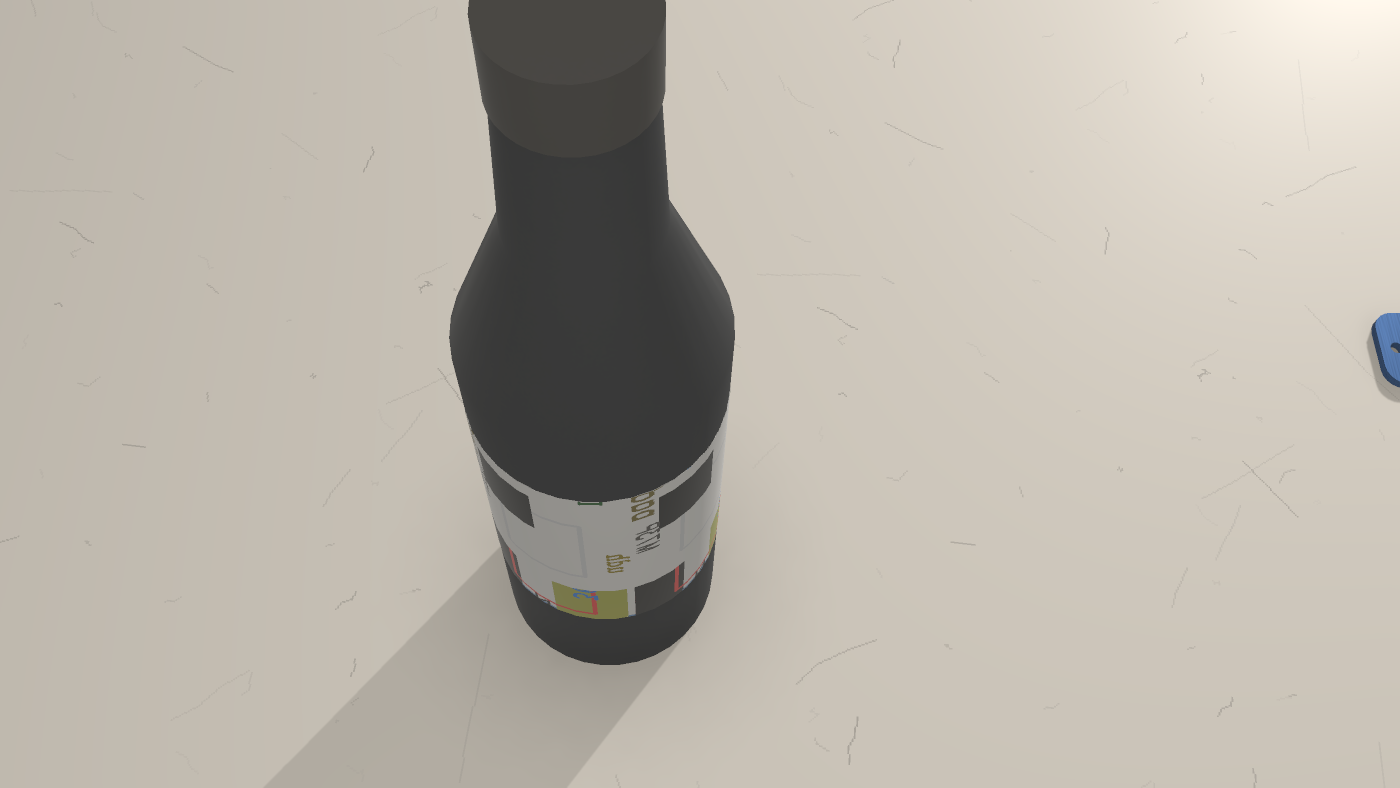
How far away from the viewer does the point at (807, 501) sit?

16.7 inches

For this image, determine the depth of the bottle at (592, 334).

10.1 inches

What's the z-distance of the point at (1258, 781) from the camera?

15.3 inches

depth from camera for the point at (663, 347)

10.5 inches

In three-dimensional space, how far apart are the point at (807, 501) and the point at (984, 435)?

2.4 inches

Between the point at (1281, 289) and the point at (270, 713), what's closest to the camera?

the point at (270, 713)

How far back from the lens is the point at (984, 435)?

17.2 inches

